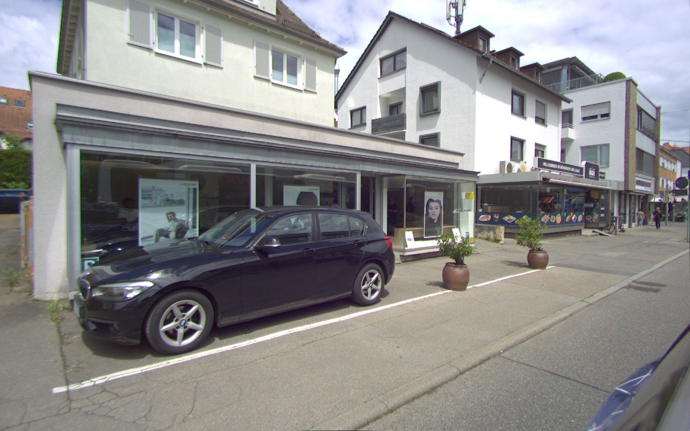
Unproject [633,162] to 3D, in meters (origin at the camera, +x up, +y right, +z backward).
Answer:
(3.46, 21.48, -26.19)

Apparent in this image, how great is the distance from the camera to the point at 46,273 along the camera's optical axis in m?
5.06

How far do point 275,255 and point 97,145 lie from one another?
301cm

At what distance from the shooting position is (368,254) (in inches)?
204

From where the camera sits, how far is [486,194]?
26723 mm

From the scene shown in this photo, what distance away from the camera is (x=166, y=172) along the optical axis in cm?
1123

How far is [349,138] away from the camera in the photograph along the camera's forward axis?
8647 millimetres

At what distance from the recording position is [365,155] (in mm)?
9071

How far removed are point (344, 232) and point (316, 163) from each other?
2192mm

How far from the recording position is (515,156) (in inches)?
833

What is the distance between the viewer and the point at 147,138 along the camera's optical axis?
206 inches

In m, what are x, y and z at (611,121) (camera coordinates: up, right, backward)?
(6.57, 20.64, -27.20)

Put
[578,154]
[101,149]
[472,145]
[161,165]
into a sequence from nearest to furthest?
[101,149], [161,165], [472,145], [578,154]

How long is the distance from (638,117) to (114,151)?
34.5 m

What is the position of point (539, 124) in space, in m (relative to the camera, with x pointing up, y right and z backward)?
(5.37, 12.69, -22.76)

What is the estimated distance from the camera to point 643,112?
1186 inches

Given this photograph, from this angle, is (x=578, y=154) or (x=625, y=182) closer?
(x=625, y=182)

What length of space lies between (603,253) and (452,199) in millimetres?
5251

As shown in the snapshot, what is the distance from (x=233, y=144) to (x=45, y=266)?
3.16m

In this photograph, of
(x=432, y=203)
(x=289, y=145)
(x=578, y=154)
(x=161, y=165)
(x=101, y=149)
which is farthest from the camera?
(x=578, y=154)

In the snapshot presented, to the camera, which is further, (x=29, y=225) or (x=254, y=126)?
(x=254, y=126)

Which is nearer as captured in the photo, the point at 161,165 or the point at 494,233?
the point at 161,165

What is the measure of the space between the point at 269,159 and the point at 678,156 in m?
72.6
